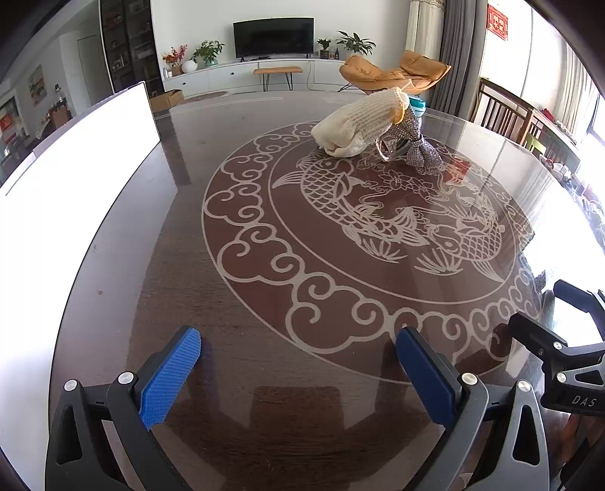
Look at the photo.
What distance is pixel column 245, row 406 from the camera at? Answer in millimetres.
roughly 95 mm
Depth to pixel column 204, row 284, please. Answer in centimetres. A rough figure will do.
roughly 13 cm
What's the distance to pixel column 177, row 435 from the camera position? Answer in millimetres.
roughly 83 mm
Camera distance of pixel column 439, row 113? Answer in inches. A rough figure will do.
roughly 15 in
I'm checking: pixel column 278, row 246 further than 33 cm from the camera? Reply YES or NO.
NO
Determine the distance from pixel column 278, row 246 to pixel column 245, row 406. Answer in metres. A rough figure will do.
roughly 0.10 m
